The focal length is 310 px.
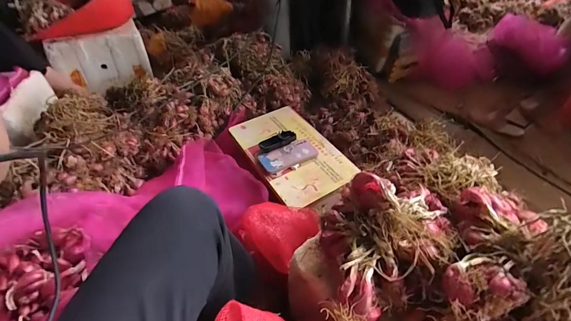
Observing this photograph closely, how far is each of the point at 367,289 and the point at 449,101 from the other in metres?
1.348

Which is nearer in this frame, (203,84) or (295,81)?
(203,84)

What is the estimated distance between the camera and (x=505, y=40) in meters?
1.605

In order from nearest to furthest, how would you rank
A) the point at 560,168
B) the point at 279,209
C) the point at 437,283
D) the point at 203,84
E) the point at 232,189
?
the point at 437,283
the point at 279,209
the point at 232,189
the point at 203,84
the point at 560,168

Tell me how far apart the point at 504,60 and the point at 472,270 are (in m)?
1.627

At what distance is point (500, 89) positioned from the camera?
59.34 inches

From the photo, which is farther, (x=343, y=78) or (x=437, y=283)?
(x=343, y=78)

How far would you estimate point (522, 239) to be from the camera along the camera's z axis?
1.270 feet

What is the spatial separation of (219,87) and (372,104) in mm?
638

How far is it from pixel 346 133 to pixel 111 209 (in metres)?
0.752

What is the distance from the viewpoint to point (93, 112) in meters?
0.973

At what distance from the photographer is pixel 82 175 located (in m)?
0.848

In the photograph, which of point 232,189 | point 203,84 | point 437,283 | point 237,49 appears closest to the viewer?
point 437,283

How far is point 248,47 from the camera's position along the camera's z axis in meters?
1.185

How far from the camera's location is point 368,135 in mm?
1042

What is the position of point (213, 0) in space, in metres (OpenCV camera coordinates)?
(-0.360, -0.801, 1.547)

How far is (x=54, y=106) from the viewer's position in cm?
93.1

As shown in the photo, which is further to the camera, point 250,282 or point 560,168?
point 560,168

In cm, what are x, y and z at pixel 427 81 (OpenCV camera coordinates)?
(67.8, -38.2, 148.1)

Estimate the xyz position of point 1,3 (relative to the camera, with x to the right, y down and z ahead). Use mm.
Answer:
(-1134, -626, 1247)

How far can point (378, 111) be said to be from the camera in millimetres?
1292

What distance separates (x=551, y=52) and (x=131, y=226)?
1926 millimetres

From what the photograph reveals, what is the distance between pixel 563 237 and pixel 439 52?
1.374 m
